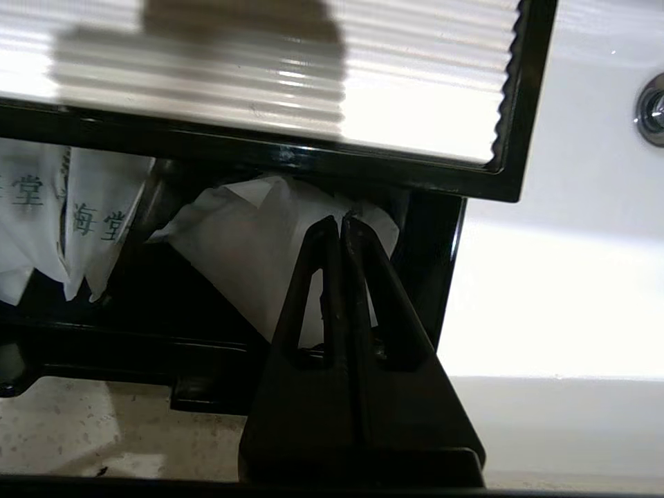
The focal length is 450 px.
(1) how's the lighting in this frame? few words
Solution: Uneven, with bright glare and dark shadows
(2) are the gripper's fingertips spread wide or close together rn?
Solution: The fingertips are close together, nearly touching.
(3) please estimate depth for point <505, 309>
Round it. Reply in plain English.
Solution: I'd estimate 0.34 m.
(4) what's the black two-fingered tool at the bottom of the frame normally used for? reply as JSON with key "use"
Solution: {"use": "grasping and picking up objects"}
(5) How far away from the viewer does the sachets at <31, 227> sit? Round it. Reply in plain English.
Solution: 0.13 m.
